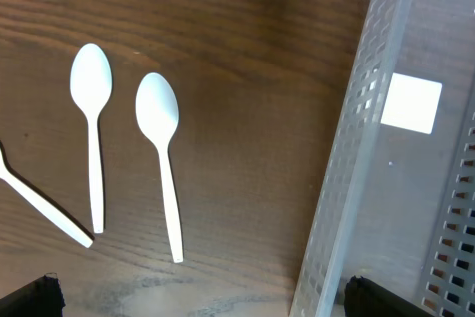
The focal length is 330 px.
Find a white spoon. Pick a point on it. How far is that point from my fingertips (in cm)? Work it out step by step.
Where the fingertips would meet: pixel (196, 295), depth ~ 9.5 cm
White spoon: pixel (91, 78), depth ~ 28.5 cm
Ahead = object depth - fingertip depth = 28.5 - 9.5 = 19.0 cm
Right of the fingertips ~ -9.5 cm
Down from the fingertips ~ -12.4 cm
Distance = sqrt(ahead**2 + right**2 + down**2) = sqrt(19.0**2 + (-9.5)**2 + (-12.4)**2) = 24.6 cm
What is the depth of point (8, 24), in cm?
29.0
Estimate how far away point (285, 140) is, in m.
0.286
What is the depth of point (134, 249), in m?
0.291
